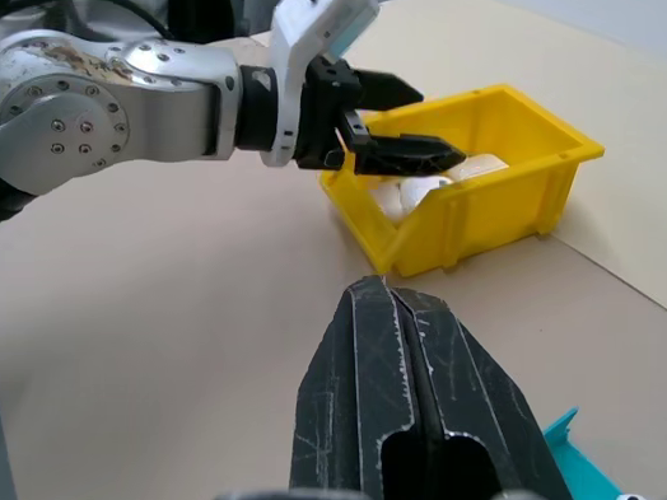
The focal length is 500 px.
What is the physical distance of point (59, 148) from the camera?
25.9 cm

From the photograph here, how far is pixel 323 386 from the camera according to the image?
6.4cm

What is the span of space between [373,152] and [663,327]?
224mm

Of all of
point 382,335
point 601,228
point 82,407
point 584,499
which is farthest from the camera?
point 601,228

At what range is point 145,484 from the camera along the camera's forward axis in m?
0.264

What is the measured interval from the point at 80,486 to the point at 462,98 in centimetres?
38.4

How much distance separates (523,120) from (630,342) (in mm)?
191

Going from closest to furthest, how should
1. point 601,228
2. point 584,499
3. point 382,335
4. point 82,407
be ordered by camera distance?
point 382,335 < point 584,499 < point 82,407 < point 601,228

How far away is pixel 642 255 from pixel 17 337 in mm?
457

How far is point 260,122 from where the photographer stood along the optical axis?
296 millimetres

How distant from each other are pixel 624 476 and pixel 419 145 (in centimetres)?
22.3

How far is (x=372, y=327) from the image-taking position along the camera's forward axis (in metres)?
0.072

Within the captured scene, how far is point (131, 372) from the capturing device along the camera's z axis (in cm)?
31.9

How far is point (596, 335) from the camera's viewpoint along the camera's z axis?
31.9 centimetres

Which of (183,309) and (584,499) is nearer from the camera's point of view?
(584,499)

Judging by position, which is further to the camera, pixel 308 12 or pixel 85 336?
pixel 85 336

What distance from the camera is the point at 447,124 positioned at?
429mm

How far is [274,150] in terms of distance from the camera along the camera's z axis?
0.309 m

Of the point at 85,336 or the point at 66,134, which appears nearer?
the point at 66,134

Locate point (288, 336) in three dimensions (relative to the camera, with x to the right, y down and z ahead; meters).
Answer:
(-0.030, 0.057, 0.330)

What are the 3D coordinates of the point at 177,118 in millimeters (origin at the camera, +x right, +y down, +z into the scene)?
(-84, -71, 276)

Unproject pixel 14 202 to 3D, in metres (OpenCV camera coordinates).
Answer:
(-0.169, -0.025, 0.271)

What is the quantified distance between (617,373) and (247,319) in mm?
239
